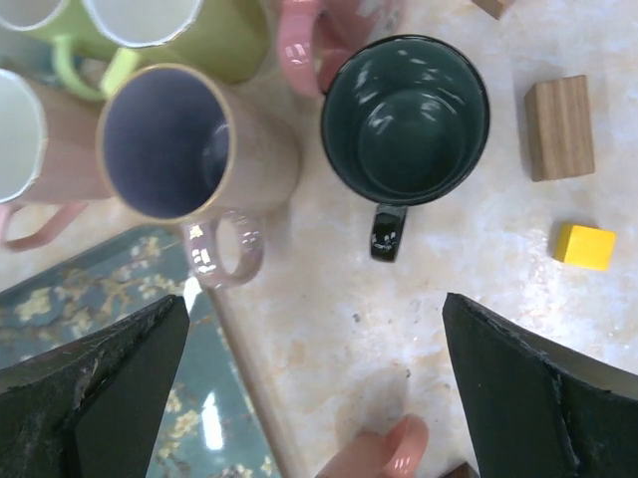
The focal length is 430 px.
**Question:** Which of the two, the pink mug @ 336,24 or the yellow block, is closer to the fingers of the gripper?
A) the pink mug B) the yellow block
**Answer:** A) the pink mug

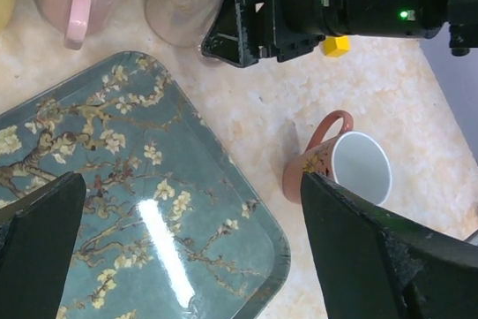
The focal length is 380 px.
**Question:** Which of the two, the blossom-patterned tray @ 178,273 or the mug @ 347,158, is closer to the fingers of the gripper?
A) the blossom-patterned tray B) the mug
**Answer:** A) the blossom-patterned tray

